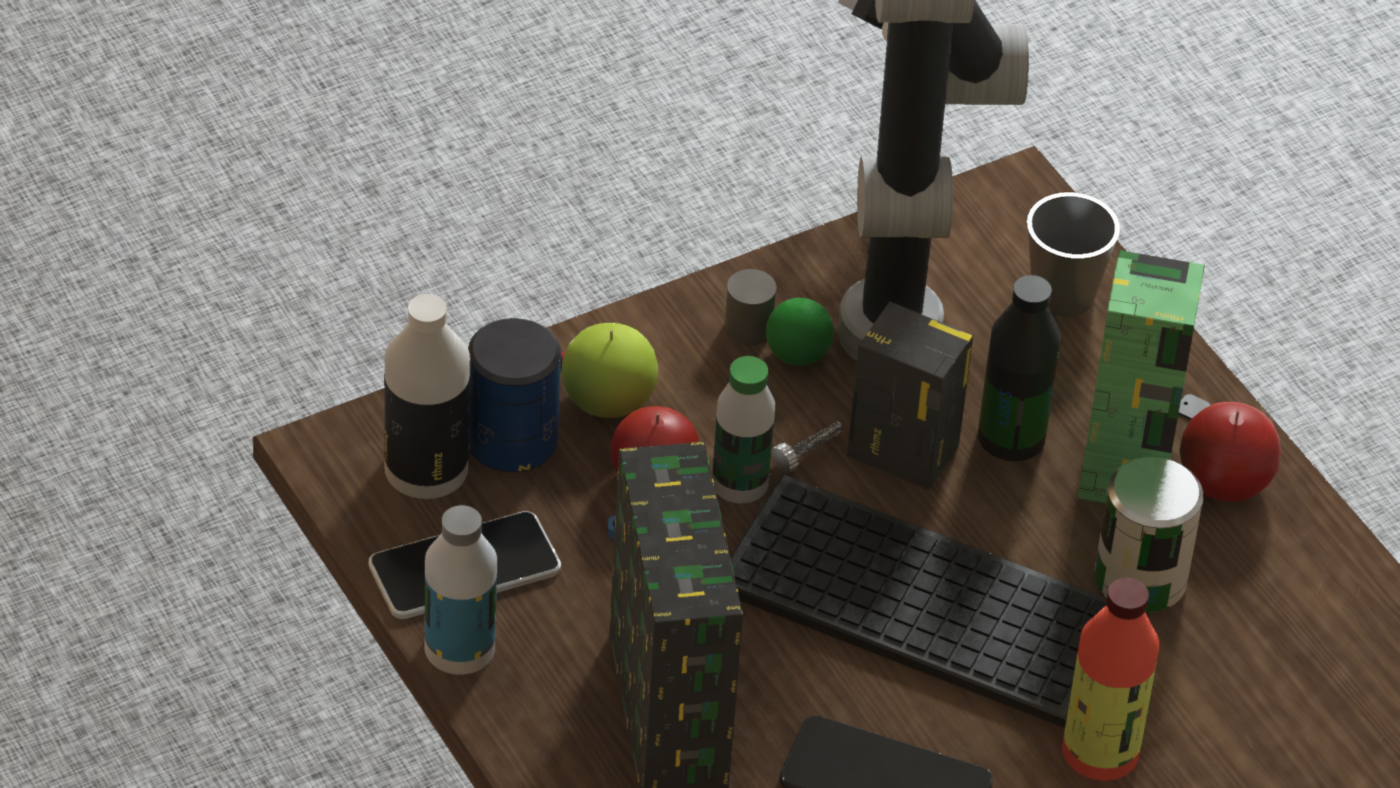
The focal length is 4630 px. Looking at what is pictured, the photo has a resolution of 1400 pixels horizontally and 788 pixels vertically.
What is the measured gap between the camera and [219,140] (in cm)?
484.2

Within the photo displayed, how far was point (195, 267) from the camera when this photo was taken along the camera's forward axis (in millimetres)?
4713

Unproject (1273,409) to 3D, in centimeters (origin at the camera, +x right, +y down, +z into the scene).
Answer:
(57.6, 1.6, 464.8)

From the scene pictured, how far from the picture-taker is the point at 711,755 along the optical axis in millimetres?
3467

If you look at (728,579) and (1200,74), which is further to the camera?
(1200,74)

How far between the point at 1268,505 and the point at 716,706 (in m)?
0.57

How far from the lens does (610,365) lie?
372.4 centimetres

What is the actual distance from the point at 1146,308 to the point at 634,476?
43.9 centimetres

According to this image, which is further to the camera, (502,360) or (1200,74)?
(1200,74)

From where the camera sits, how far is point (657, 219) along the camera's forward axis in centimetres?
479.2

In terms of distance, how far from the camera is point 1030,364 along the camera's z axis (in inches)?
144.90

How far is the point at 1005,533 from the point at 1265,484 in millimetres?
213

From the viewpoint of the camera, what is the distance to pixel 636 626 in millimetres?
3446

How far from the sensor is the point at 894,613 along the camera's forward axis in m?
3.63

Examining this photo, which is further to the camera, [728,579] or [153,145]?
[153,145]

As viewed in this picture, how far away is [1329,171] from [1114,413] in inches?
51.20

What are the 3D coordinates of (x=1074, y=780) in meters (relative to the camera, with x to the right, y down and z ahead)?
(0.287, 0.296, 3.538)

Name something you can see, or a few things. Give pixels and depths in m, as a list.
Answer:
- bottle [744,433]: 3.658 m
- bolt [791,454]: 3.728 m
